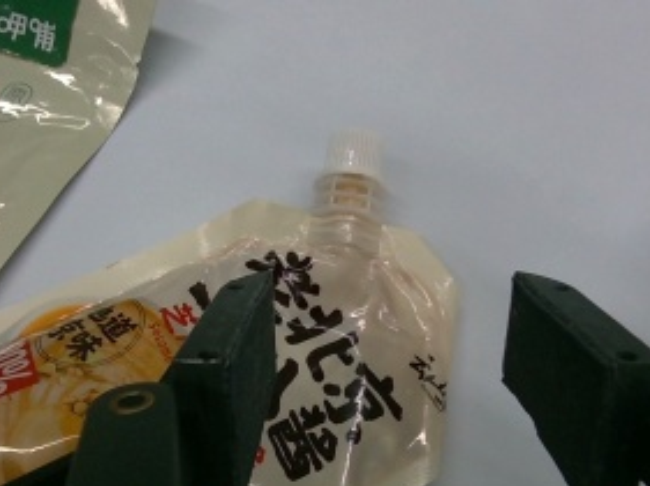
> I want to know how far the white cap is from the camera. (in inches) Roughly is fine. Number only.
7
